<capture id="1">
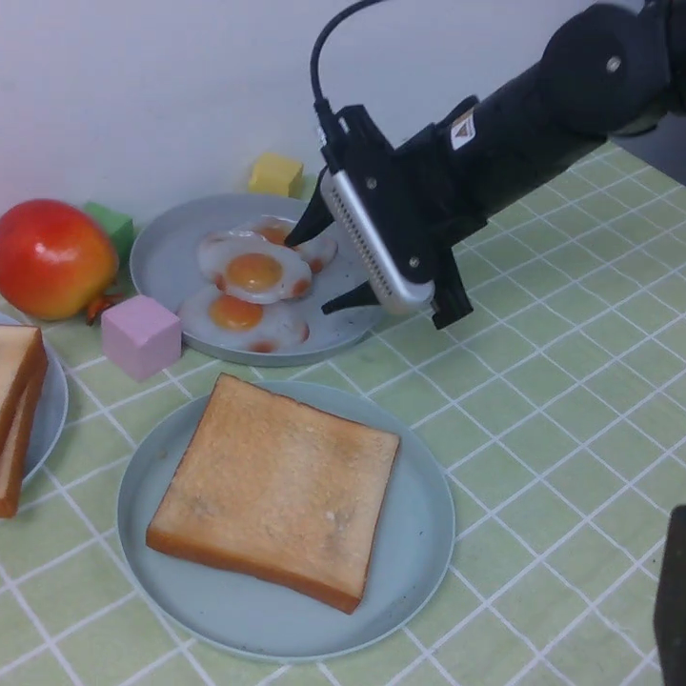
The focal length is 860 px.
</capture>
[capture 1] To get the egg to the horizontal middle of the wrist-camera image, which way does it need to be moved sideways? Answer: right
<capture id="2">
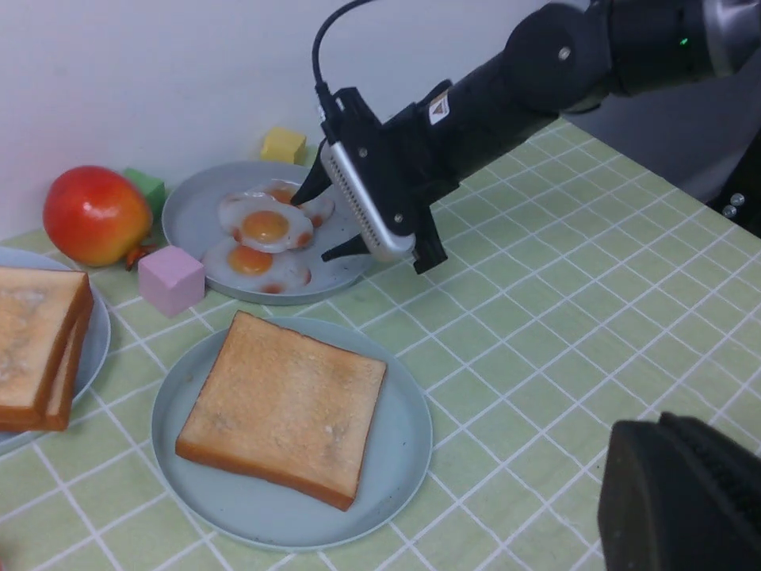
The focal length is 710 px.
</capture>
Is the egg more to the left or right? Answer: left
